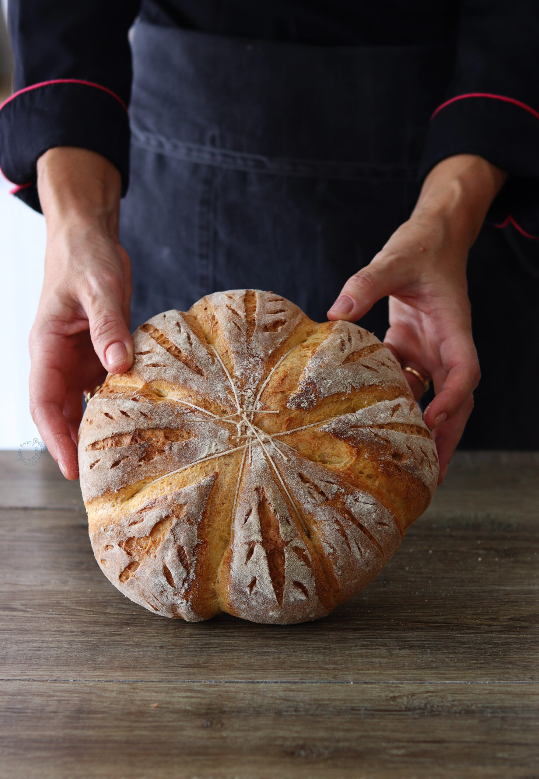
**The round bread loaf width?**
8.9 inches

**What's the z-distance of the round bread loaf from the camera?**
25.2 inches

